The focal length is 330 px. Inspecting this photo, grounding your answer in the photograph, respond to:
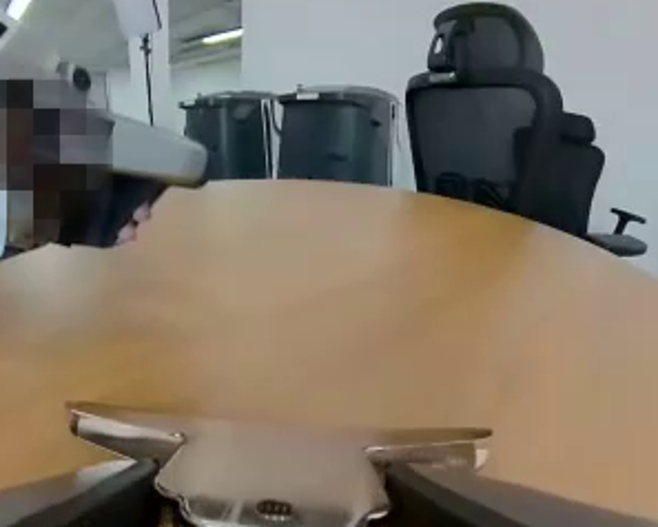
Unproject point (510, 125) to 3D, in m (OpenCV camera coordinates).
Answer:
(0.383, -0.289, 0.660)

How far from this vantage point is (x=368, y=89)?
5.861ft

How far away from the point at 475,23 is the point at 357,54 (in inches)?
68.79

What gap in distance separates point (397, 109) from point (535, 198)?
152.4 cm

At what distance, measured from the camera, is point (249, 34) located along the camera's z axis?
102.55 inches

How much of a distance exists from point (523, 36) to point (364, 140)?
1.227 metres

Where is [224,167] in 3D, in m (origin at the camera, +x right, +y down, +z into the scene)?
(-0.703, -0.679, 2.208)

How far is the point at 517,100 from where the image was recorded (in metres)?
0.620

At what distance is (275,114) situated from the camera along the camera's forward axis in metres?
2.263

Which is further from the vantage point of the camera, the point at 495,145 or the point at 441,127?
the point at 441,127

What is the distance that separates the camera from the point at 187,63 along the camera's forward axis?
17.560 ft

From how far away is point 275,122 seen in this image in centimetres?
228.5

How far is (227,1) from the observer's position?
141.19 inches

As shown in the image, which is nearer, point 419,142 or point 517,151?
point 517,151

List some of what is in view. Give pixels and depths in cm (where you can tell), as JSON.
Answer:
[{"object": "clip", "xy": [269, 523]}, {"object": "black chair", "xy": [506, 142], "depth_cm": 68.8}]

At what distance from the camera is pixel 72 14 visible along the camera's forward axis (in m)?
2.839

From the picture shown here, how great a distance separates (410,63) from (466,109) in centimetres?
153.6
